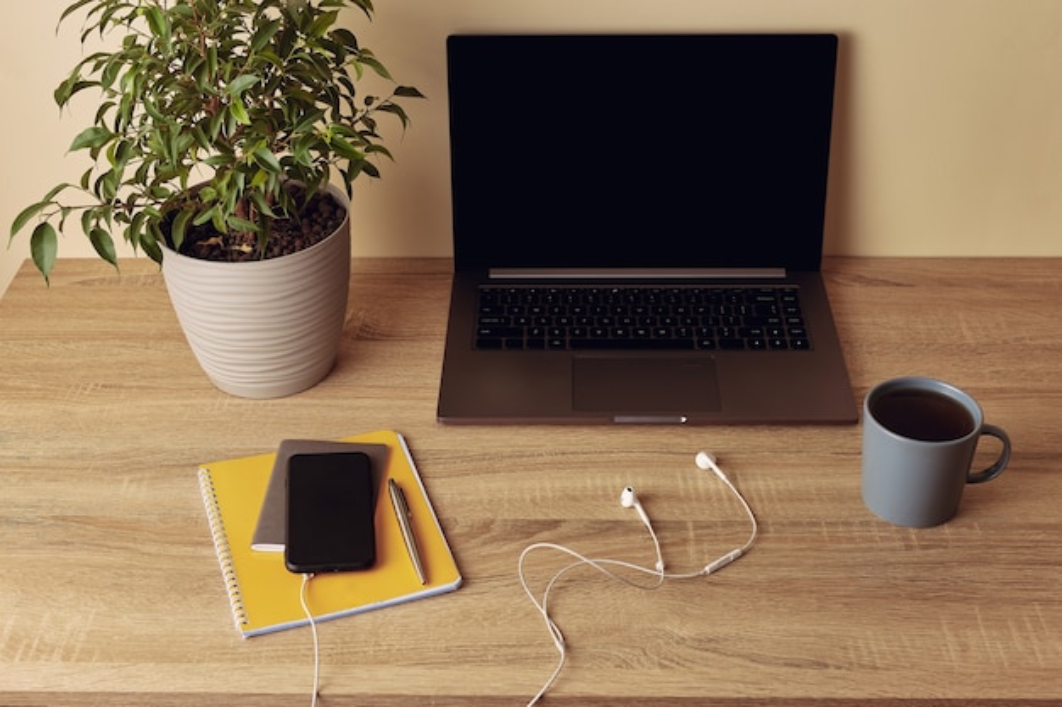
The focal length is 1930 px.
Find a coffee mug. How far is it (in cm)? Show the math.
Position in the image: (923, 450)
Opposite edges: (908, 524), (937, 380)
Span in pixels = √((937 − 908)² + (524 − 380)²) = 147 px
Physical span ≈ 11.7 cm
Depth = focal length × physical span ÷ span in pixels = 1930 × 11.7 ÷ 147 = 153.6 cm
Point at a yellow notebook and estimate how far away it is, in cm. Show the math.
Position in the image: (328, 590)
Opposite edges: (216, 543), (450, 553)
Span in pixels = √((450 − 216)² + (553 − 543)²) = 234 px
Physical span ≈ 18.3 cm
Depth = focal length × physical span ÷ span in pixels = 1930 × 18.3 ÷ 234 = 150.9 cm
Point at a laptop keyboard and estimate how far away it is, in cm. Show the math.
Position in the image: (642, 319)
Opposite edges: (479, 316), (801, 319)
Span in pixels = √((801 − 479)² + (319 − 316)²) = 322 px
Physical span ≈ 29.4 cm
Depth = focal length × physical span ÷ span in pixels = 1930 × 29.4 ÷ 322 = 176.2 cm
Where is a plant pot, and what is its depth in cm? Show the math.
Position in the image: (265, 314)
Opposite edges: (185, 336), (346, 294)
Span in pixels = √((346 − 185)² + (336 − 294)²) = 166 px
Physical span ≈ 14.2 cm
Depth = focal length × physical span ÷ span in pixels = 1930 × 14.2 ÷ 166 = 165.1 cm
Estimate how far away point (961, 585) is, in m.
1.499
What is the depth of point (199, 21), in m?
1.559
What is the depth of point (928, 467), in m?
1.508
